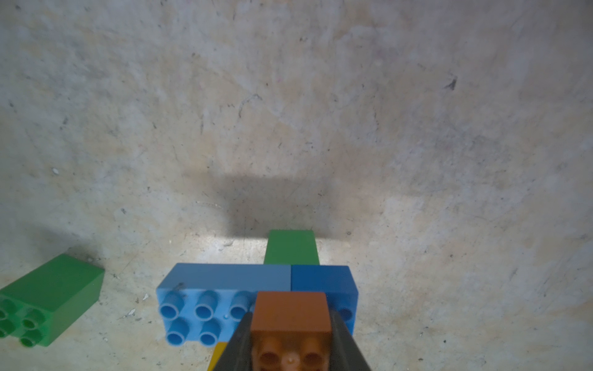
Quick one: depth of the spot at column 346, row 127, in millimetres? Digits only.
121
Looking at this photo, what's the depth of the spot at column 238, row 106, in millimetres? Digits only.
117
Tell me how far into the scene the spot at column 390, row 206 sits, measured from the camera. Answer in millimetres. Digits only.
137
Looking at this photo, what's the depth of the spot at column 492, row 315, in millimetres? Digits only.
170
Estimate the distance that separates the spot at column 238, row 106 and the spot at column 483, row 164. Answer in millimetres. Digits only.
151
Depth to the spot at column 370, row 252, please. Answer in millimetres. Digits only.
149
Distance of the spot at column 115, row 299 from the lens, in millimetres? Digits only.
164
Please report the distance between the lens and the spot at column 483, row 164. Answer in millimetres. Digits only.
128
